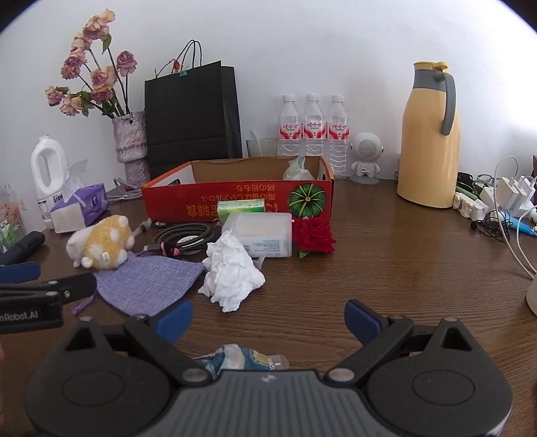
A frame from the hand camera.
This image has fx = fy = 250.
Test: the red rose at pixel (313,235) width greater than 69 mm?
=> nope
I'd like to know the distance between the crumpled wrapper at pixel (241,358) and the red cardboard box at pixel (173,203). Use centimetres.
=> 31.6 cm
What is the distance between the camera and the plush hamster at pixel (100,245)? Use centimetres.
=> 26.0 cm
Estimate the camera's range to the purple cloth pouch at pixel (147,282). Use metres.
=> 0.265 m
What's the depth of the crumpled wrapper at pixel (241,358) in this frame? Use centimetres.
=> 16.6 cm
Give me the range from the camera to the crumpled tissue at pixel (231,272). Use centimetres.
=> 24.1 cm
